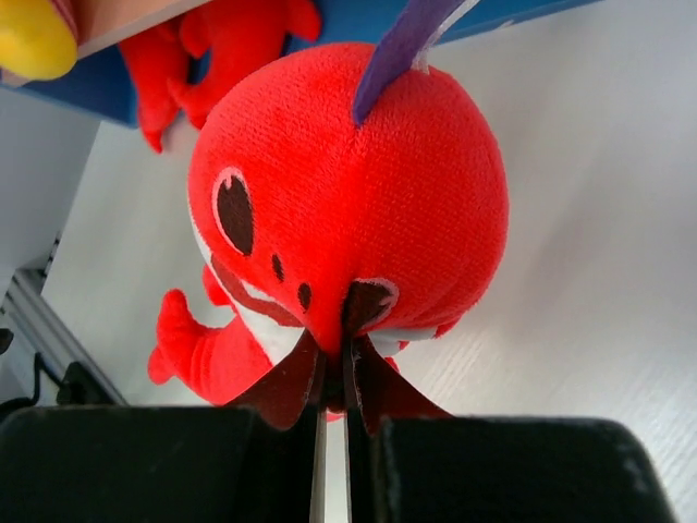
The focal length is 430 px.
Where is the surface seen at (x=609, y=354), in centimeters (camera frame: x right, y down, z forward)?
(17.4, 6.0, 28.1)

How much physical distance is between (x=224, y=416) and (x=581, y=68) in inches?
13.61

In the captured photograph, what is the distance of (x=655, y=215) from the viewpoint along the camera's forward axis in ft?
0.891

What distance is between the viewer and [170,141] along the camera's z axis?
1.617ft

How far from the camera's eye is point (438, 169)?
103 millimetres

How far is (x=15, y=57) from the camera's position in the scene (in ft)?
1.002

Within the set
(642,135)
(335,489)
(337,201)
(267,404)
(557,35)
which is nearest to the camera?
(267,404)

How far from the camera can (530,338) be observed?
30.4 centimetres

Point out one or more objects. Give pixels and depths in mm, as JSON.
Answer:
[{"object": "purple ribbon strip", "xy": [398, 49], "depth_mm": 94}]

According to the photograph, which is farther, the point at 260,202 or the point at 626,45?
the point at 626,45

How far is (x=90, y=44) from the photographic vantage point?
334 millimetres

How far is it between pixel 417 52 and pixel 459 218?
0.132 feet

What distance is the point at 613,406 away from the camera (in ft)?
0.915

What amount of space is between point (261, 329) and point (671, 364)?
262 millimetres

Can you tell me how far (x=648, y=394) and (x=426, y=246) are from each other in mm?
255

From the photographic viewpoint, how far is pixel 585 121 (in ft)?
0.957

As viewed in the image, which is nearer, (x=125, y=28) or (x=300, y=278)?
(x=300, y=278)

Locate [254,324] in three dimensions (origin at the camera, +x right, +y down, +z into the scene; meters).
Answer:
(-0.034, 0.022, 0.156)
